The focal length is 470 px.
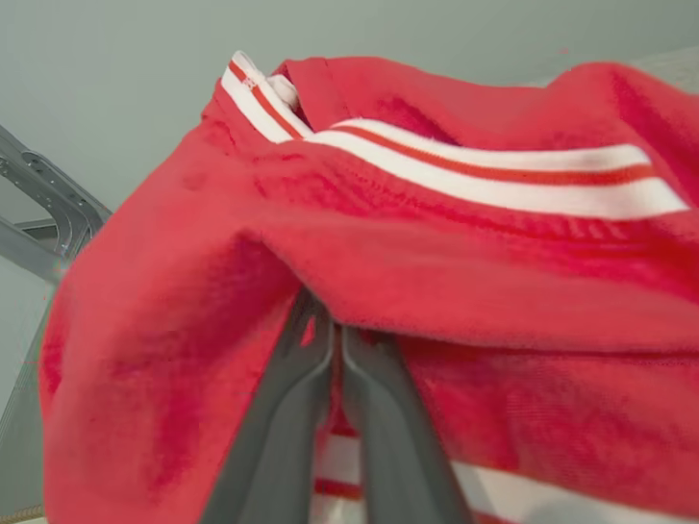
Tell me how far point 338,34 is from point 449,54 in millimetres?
116

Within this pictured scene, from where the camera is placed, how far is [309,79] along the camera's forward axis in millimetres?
191

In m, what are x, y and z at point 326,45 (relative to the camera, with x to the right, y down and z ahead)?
(-0.024, -0.228, 0.488)

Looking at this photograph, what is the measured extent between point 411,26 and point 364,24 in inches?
1.80

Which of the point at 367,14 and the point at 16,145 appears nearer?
the point at 367,14

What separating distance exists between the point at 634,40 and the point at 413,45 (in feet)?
0.693

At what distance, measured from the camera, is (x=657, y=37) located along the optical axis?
0.455 m

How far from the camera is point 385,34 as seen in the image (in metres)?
0.474

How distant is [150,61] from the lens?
519 millimetres

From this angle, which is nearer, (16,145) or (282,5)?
(282,5)

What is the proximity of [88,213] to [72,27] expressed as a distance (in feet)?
1.085

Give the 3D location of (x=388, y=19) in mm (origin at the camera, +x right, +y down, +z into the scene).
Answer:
(39, -240, 461)

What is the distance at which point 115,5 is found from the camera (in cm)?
46.5

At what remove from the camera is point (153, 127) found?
60.5 cm

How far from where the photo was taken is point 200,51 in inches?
19.92

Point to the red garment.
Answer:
(475, 287)

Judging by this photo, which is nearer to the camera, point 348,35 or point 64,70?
point 348,35

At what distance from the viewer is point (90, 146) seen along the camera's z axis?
646 millimetres
